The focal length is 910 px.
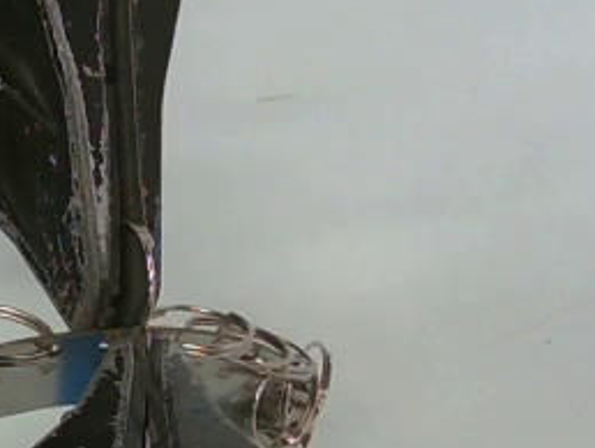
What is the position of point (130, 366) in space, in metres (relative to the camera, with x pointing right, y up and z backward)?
(-0.024, -0.020, -0.127)

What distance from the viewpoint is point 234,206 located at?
0.526 m

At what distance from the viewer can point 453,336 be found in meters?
0.505

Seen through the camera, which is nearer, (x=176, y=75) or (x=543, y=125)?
(x=176, y=75)

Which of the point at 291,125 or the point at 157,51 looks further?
the point at 291,125

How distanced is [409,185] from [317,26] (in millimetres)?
153

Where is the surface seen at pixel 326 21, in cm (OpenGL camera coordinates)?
(1.8, 14.4, -66.1)

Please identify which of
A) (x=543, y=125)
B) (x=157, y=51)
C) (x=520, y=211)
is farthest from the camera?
(x=543, y=125)

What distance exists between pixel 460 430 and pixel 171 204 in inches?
7.78

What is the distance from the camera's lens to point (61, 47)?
16.4 cm

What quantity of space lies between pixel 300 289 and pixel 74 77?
0.345 metres

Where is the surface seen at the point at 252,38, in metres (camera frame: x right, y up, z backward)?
(-0.033, 0.128, -0.630)

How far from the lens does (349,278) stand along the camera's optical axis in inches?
20.21

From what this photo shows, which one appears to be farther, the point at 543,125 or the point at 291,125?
the point at 543,125

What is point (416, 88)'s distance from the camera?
63.4 cm

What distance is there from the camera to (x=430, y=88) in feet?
2.091

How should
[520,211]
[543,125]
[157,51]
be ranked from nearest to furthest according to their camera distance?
[157,51], [520,211], [543,125]

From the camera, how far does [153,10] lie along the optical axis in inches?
6.92

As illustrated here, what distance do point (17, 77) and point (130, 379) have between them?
0.079 metres

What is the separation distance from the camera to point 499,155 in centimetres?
60.9

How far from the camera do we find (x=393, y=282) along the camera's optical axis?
0.519 metres

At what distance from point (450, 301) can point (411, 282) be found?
2.4 cm

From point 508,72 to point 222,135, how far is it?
225 mm
